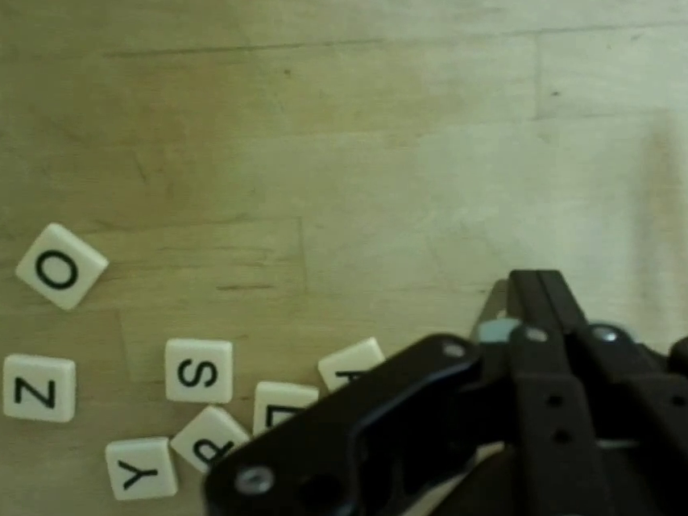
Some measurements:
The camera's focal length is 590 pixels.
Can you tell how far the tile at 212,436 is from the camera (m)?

0.179 m.

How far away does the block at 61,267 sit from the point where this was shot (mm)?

That's 166 mm.

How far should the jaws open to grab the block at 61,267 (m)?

0.019 m wide.

